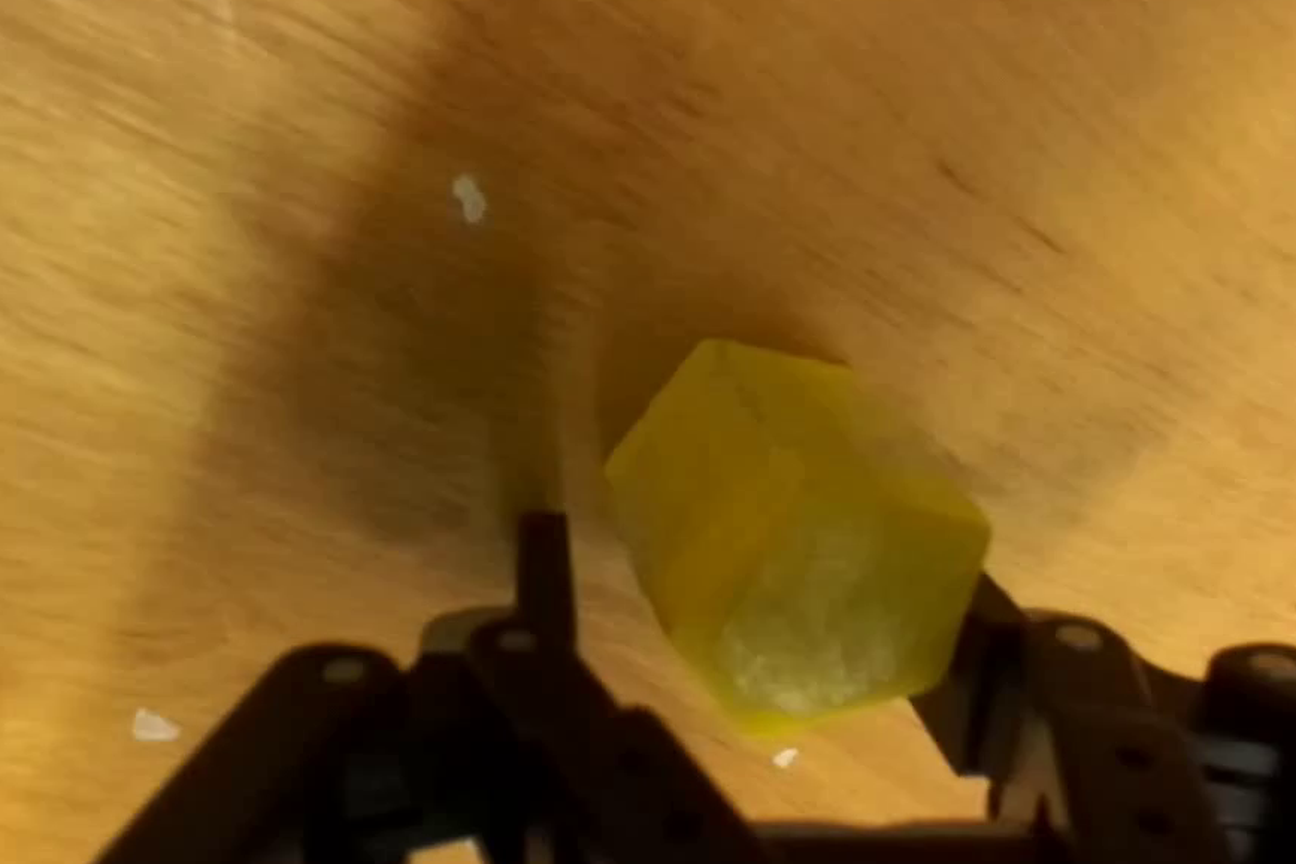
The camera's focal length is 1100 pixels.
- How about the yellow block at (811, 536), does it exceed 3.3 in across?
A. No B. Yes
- A
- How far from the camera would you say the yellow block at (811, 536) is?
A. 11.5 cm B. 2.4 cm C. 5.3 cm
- A
